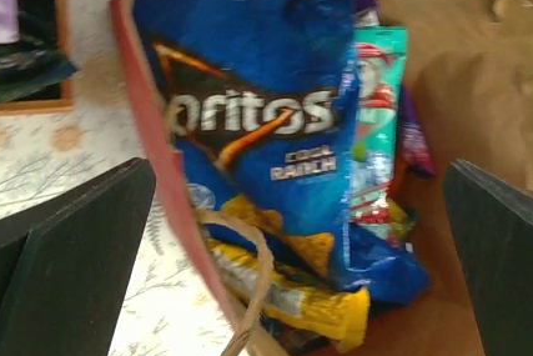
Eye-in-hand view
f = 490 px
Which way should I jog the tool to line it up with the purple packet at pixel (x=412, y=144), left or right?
right
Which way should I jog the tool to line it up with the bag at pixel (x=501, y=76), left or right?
right
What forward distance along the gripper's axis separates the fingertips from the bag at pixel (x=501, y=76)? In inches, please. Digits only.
5.8
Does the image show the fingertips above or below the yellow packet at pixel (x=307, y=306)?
above
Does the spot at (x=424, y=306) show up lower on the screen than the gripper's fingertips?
yes
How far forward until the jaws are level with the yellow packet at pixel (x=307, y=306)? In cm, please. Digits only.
1.7
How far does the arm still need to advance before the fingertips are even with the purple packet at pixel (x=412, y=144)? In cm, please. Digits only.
14.0
